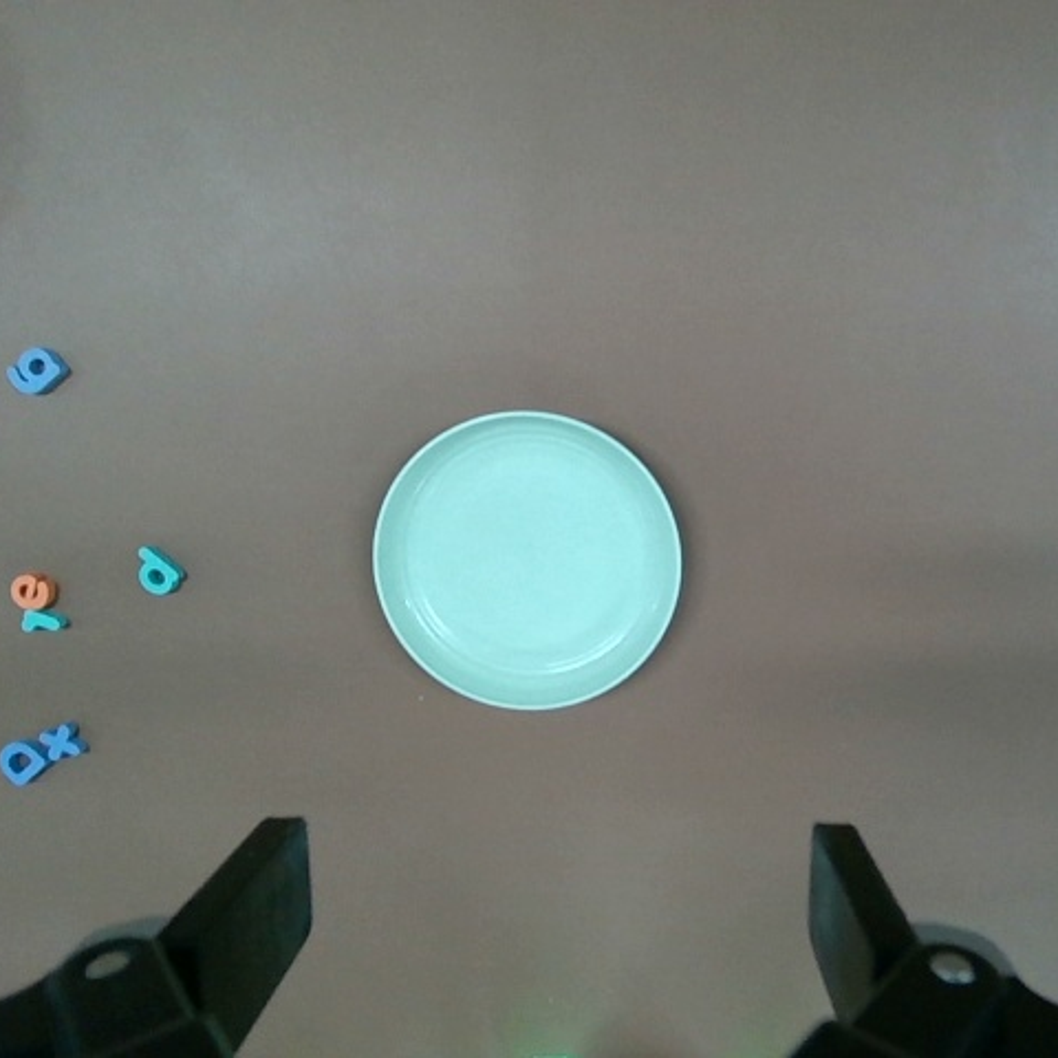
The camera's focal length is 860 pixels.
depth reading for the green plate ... 57.1 centimetres.
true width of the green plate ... 20.1 centimetres.
